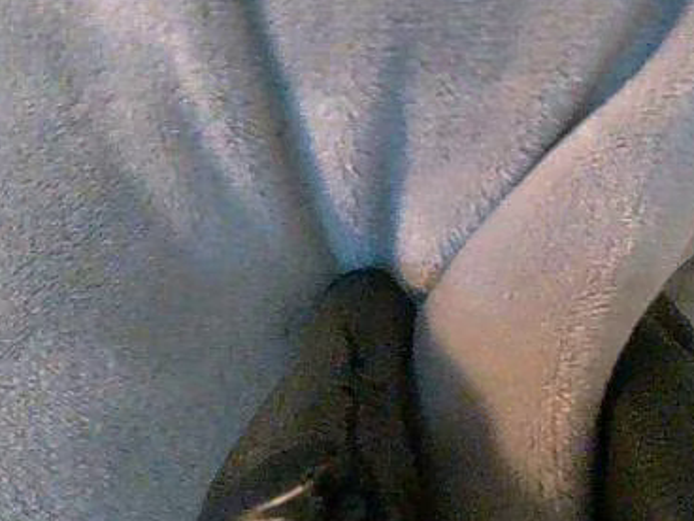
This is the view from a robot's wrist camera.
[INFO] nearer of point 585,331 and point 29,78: point 585,331
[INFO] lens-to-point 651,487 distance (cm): 5.9
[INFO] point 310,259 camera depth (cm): 9.2
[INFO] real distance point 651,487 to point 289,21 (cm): 5.5
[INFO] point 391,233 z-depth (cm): 8.6
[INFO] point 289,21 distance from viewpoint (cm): 7.8
